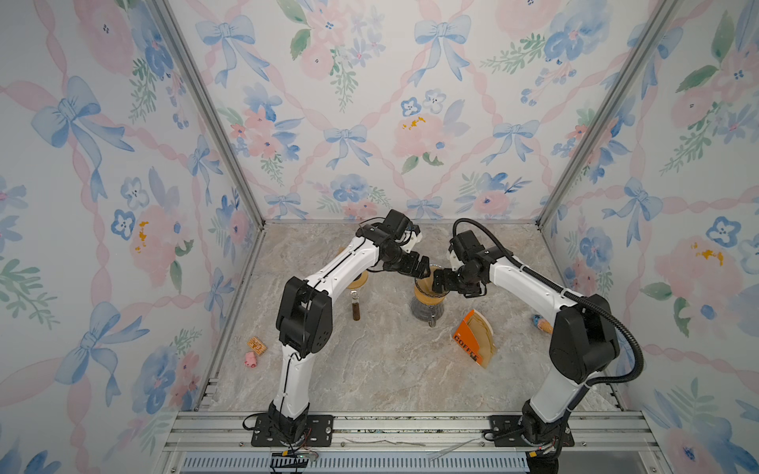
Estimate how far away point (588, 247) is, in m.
1.012
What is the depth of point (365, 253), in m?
0.631
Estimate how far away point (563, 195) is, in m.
1.140
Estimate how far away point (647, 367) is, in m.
0.778
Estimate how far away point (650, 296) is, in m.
0.766
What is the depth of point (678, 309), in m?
0.690
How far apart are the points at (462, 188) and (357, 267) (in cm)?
72.9
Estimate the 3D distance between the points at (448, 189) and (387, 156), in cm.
27.9
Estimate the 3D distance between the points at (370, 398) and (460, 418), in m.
0.247
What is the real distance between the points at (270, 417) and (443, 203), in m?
0.948
